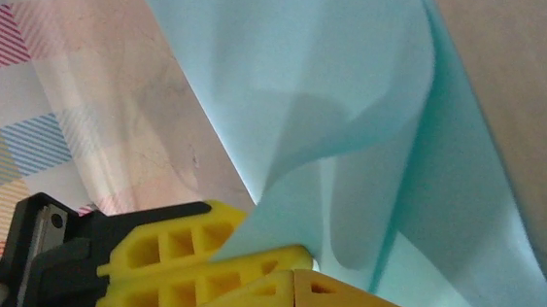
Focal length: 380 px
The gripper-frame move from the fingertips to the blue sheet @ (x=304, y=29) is 0.3 cm to the right, 5.7 cm up and 3.3 cm forward.
